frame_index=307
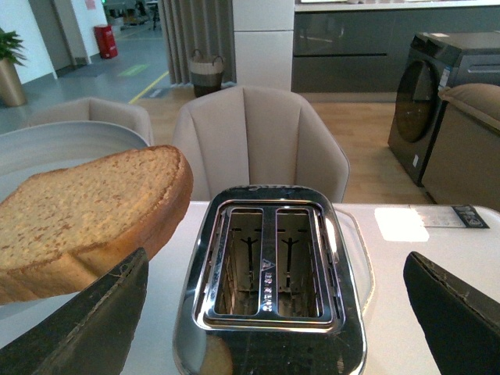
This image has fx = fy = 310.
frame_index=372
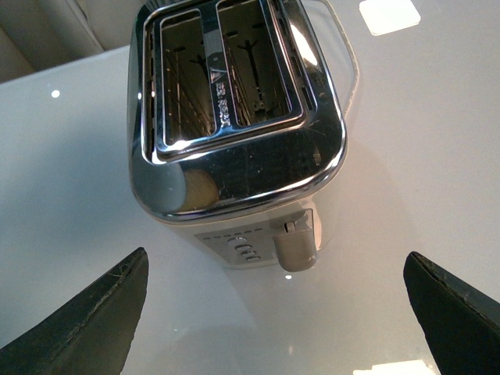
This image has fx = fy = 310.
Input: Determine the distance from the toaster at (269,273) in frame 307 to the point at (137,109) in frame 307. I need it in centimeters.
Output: 69.8 centimeters
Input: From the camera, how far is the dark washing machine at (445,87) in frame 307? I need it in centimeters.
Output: 171.8 centimeters
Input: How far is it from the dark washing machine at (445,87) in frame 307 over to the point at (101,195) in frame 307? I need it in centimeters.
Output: 201.3 centimeters
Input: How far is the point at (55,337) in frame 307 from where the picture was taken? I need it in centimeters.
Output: 6.3 centimeters
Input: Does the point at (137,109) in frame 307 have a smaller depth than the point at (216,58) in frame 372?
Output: no
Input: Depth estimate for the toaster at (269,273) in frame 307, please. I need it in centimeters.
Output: 28.3 centimeters
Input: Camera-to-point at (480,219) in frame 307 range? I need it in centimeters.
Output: 63.7 centimeters
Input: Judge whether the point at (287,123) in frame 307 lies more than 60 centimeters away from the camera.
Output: yes
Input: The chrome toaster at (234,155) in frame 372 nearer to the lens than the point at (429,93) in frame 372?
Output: yes
